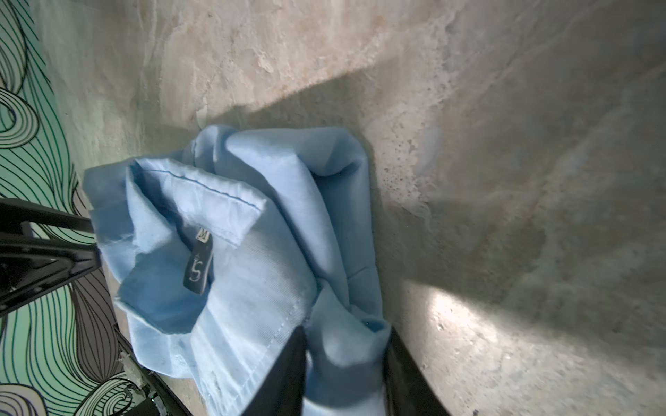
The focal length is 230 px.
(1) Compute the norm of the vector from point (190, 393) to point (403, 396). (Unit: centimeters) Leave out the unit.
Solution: 44
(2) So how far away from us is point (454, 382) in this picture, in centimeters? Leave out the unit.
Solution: 11
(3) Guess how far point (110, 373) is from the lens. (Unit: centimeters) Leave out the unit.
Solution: 61
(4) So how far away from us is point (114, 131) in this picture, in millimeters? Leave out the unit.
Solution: 315
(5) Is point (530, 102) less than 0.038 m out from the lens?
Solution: No.
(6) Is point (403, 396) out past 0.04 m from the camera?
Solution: Yes.
